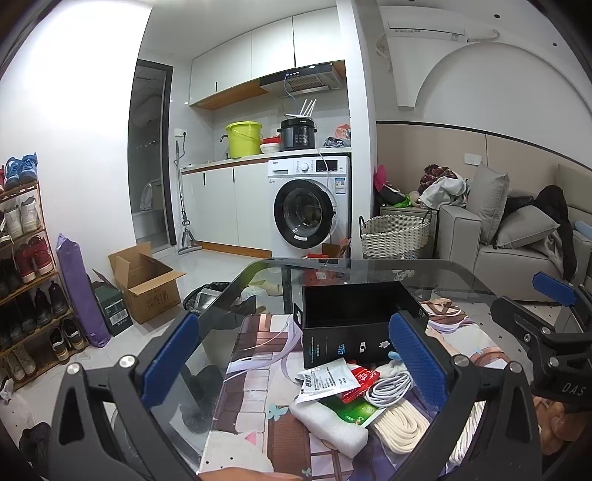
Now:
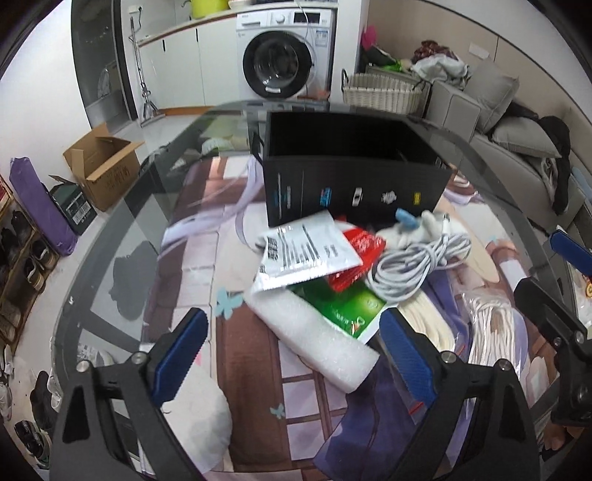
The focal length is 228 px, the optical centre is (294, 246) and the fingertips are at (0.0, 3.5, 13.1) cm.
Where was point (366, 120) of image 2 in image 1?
[373, 286]
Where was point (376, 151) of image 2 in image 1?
[381, 308]
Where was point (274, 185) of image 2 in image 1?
[309, 343]
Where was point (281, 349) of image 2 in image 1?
[311, 437]
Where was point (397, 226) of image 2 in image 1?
[391, 362]
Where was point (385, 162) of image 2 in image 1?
[381, 324]
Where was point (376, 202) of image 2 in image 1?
[376, 348]
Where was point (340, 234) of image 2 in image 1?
[349, 371]
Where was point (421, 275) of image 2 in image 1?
[404, 389]
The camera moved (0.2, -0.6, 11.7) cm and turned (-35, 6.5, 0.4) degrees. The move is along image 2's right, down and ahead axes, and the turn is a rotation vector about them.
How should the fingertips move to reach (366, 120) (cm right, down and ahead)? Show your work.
In image 1: (373, 286)
Lens distortion: too large to triangulate
Depth ≈ 23.2 cm
Right of the camera ≈ 8.6 cm
Down from the camera ≈ -15.0 cm
From the fingertips = (right, down, depth) - fingertips = (8.6, -15.0, 23.2) - (0.0, 3.5, 13.1) = (8.6, -18.5, 10.1) cm
Is that point where the fingertips would close? no
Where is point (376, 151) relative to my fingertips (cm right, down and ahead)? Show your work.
In image 1: (381, 308)
Lens distortion: too large to triangulate
Depth ≈ 26.7 cm
Right of the camera ≈ 10.7 cm
Down from the camera ≈ -12.4 cm
From the fingertips = (right, down, depth) - fingertips = (10.7, -12.4, 26.7) - (0.0, 3.5, 13.1) = (10.7, -15.9, 13.6) cm
Is that point where the fingertips would close? no
